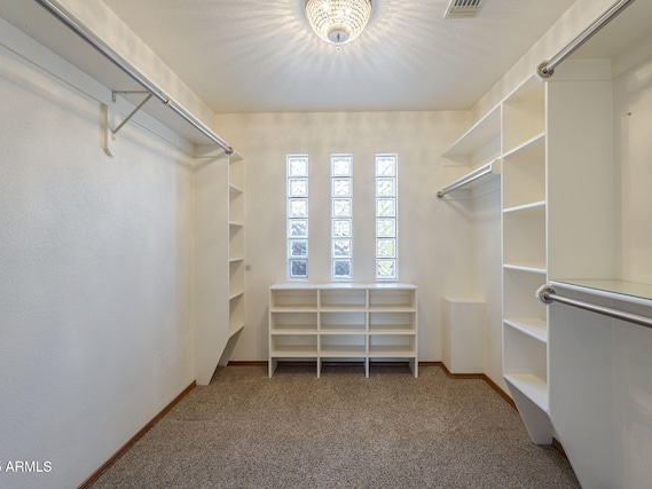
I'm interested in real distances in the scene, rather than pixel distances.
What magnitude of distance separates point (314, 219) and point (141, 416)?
2.13 metres

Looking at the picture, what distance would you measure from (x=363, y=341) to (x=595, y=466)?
1.95m

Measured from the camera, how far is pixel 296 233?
3313 mm

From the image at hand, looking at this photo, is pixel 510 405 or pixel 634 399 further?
pixel 510 405

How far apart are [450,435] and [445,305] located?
4.28 feet

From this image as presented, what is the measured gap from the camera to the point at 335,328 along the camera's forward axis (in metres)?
3.14

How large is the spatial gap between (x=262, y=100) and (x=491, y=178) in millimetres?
2160

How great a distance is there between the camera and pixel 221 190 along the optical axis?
288cm

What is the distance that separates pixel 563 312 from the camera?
148 cm

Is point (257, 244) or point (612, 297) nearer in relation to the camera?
point (612, 297)

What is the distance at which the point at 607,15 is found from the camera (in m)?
1.07

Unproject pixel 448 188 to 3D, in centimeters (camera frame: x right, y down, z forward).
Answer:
(118, -54, 293)

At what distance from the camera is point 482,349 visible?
286cm

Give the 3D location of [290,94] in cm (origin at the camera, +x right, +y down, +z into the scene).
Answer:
(-32, -135, 281)

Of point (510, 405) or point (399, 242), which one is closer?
point (510, 405)

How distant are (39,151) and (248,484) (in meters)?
1.90

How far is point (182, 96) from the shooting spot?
2591mm

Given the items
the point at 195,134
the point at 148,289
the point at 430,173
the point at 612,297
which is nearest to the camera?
the point at 612,297

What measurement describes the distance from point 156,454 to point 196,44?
8.53 feet

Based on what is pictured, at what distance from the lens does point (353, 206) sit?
3.26 meters

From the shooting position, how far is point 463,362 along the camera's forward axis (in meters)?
2.87

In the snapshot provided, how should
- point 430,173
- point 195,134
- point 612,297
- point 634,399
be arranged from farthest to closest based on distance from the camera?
point 430,173
point 195,134
point 634,399
point 612,297

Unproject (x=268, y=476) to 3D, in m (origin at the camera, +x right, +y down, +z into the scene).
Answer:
(-0.31, 1.26, 1.70)
